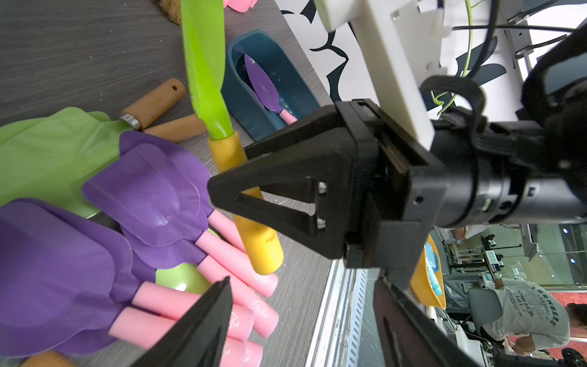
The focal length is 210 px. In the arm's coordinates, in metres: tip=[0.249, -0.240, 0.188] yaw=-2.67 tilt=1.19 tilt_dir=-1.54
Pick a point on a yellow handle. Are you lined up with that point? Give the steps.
Yellow handle: pixel (260, 236)
Going straight down, the gripper lands at: (185, 298)
Error right in the picture ≈ -0.001 m
Error up in the picture ≈ 0.031 m
Picture right, in the arm's axes = (cos(yaw), sin(yaw)) = (cos(-2.67), sin(-2.67)) = (-0.891, -0.454)
Picture up, in the arm's axes = (-sin(yaw), cos(yaw)) = (0.454, -0.891)
Move = error right · picture right + error up · picture up = -0.001 · (-0.891, -0.454) + 0.031 · (0.454, -0.891) = (0.015, -0.027) m
New position = tip + move = (0.249, -0.240) + (0.015, -0.027) = (0.264, -0.267) m
Distance to move = √(0.015² + (-0.027)²) = 0.031 m
Lined up (within 0.02 m)? 0.031 ≥ 0.02, so no
